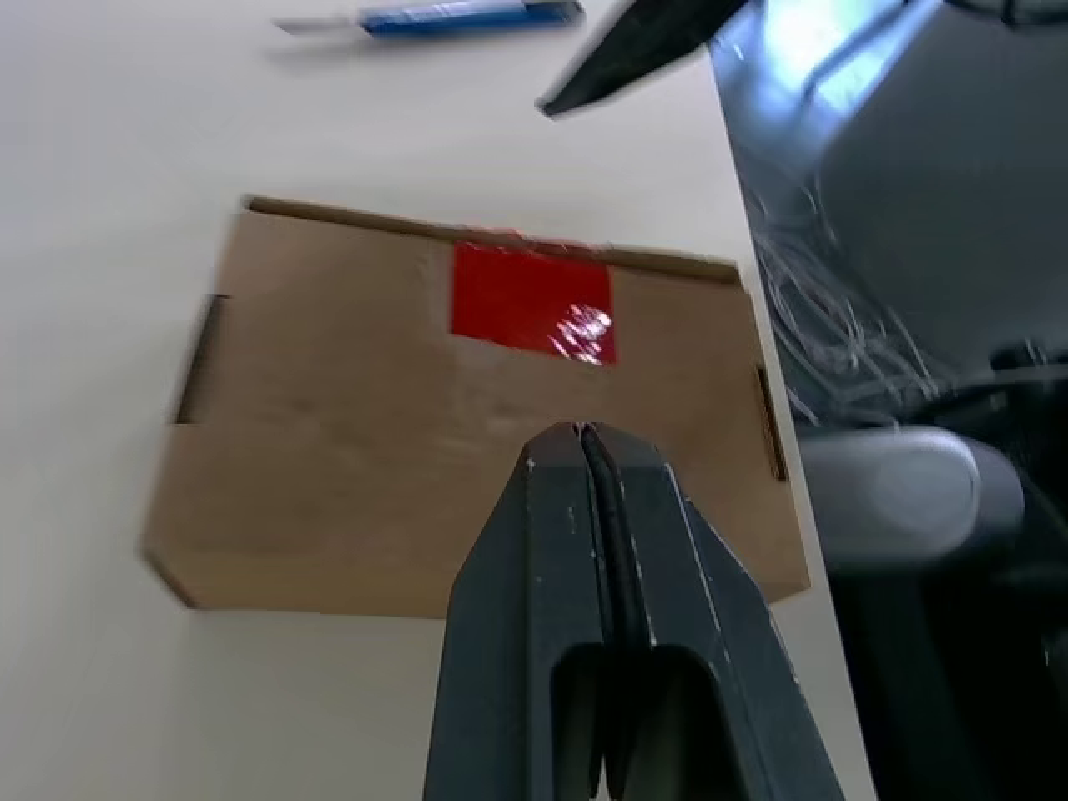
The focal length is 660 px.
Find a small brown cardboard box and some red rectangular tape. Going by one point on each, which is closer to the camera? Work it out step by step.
Small brown cardboard box: at (351, 434), depth ≈ 13.4 cm
Red rectangular tape: at (498, 299), depth ≈ 15.9 cm
Compare the depths: 13.4 < 15.9
Answer: small brown cardboard box
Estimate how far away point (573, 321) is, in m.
0.161
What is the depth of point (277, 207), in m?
0.159
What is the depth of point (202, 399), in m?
0.132
